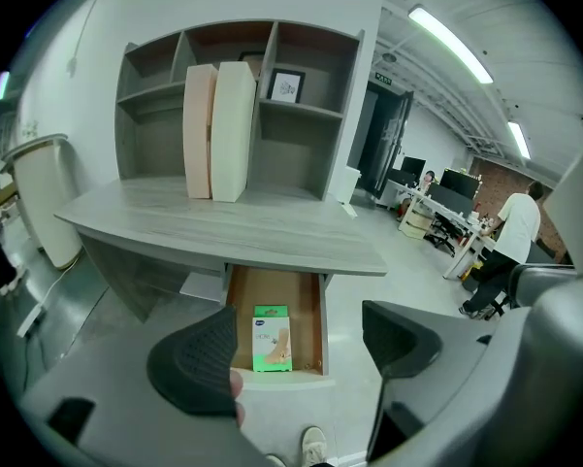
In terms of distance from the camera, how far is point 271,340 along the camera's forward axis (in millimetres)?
240

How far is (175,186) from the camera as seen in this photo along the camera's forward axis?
40.3 centimetres

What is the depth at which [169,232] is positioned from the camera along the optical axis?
0.221 metres

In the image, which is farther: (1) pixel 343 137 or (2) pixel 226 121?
(1) pixel 343 137

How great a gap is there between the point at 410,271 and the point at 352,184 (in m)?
1.334

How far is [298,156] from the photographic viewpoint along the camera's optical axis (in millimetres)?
529

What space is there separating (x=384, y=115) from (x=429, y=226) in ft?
8.745

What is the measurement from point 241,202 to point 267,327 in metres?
0.298

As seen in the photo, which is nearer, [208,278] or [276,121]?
[276,121]

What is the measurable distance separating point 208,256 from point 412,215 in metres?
3.048

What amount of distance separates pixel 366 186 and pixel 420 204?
1.463 meters

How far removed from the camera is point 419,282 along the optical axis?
1.279 m

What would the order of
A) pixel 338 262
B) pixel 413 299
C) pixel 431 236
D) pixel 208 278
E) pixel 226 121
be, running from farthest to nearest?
pixel 431 236
pixel 413 299
pixel 208 278
pixel 226 121
pixel 338 262

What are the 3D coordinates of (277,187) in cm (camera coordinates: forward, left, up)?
(53.2, 5.1, 16.9)

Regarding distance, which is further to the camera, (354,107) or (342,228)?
(354,107)

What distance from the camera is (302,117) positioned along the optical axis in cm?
44.4

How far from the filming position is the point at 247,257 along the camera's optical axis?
8.19 inches

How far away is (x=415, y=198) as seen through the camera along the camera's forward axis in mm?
2067

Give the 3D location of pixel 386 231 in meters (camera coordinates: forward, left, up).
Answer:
(2.212, -1.604, 0.036)

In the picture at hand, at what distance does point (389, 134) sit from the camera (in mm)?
2403

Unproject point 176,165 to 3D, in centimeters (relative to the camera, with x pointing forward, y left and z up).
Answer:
(51.4, 49.9, 29.3)

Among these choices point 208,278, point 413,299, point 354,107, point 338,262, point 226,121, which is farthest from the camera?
point 413,299

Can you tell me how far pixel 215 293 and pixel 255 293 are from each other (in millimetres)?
428
